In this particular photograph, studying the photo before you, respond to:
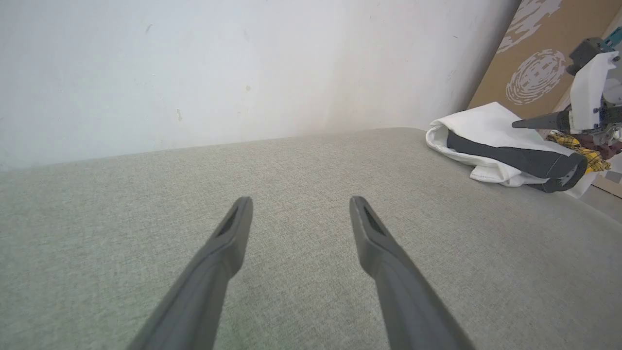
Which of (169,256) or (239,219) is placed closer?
(239,219)

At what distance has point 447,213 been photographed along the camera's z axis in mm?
240

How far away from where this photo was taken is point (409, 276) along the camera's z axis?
0.065 m

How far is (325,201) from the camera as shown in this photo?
21.9 cm

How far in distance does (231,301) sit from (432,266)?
13.9cm

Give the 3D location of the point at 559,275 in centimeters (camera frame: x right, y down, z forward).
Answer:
(21.9, 9.3, 19.9)

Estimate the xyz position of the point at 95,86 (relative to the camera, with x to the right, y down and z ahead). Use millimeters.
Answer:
(-295, -115, 320)

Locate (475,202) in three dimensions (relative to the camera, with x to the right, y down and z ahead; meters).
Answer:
(0.190, 0.038, 0.271)

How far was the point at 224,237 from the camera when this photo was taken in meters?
0.081

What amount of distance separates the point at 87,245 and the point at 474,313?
0.246 metres

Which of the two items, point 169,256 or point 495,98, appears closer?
point 169,256

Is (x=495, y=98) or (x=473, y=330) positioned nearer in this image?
(x=473, y=330)

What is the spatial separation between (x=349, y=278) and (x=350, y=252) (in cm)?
2.2

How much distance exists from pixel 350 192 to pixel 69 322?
21.0 centimetres

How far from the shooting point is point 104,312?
113 mm

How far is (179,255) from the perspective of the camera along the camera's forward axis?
147mm

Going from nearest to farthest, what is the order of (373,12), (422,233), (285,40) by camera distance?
1. (422,233)
2. (285,40)
3. (373,12)

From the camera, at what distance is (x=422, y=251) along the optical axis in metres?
0.185

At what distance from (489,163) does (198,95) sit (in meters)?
0.461

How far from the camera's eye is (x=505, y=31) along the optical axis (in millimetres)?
861

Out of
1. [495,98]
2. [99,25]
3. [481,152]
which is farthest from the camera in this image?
[495,98]

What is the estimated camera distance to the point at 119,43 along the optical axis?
0.312 meters

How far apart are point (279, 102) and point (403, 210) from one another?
0.362 meters
